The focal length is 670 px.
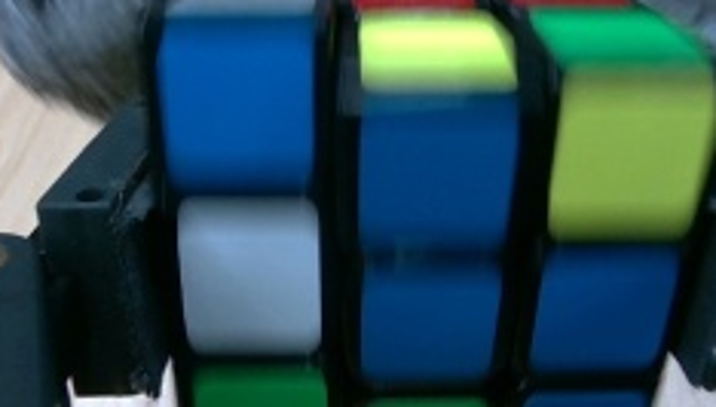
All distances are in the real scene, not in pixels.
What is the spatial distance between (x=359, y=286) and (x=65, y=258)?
3.3cm

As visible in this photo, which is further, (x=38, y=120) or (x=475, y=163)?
(x=38, y=120)

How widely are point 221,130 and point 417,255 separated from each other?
25 millimetres

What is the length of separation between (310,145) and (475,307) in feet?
0.087

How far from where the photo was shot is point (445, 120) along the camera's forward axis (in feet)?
0.207

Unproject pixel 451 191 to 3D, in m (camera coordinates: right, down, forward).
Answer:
(0.009, -0.001, 0.067)

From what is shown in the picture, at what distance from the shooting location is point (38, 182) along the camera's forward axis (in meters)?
0.297

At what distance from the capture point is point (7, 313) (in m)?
0.065

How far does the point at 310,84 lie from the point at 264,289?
25 mm

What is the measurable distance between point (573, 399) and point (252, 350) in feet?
0.126

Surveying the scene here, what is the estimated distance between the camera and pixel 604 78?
0.200 ft

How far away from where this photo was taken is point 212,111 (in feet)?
0.218

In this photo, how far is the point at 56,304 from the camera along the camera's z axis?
0.072 meters

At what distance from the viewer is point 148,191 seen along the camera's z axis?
8.2 centimetres

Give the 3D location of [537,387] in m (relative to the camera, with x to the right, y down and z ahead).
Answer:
(0.021, 0.022, 0.080)

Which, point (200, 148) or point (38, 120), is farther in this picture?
point (38, 120)

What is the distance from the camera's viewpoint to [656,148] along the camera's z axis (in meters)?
0.064

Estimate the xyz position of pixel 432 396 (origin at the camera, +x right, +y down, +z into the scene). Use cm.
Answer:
(0.9, 2.3, 8.2)

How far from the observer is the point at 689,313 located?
0.084 meters
